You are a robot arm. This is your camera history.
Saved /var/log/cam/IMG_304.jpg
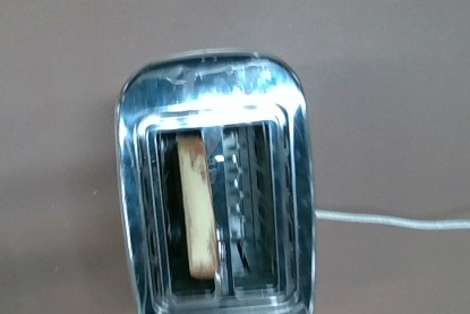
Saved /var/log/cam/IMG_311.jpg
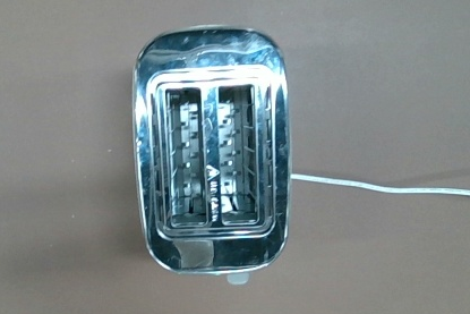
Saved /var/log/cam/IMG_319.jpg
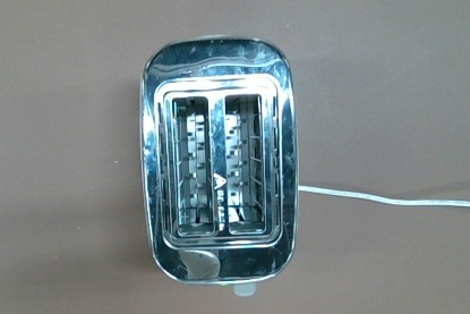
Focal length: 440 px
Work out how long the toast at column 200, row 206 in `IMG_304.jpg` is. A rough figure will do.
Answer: 4in
